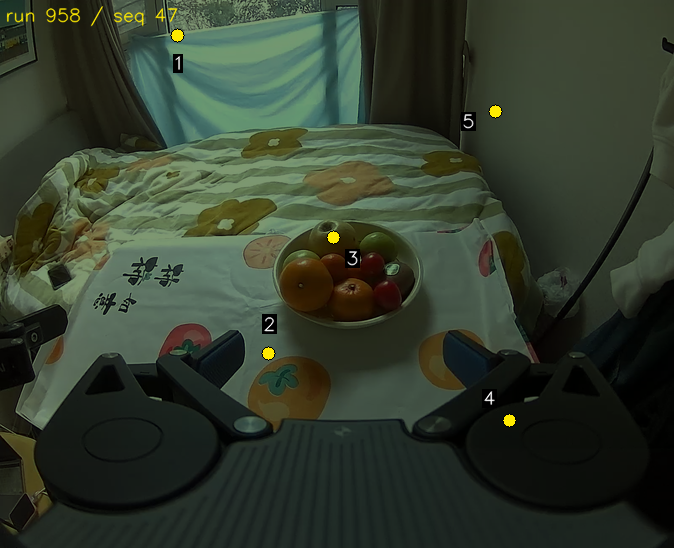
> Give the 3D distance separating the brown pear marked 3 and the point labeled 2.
17.5 centimeters
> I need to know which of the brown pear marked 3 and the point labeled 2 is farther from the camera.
The brown pear marked 3
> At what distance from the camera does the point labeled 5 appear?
108.1 centimeters
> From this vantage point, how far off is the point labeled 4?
5.3 centimeters
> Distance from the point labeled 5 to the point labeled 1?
164.4 centimeters
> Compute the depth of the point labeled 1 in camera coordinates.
119.9 centimeters
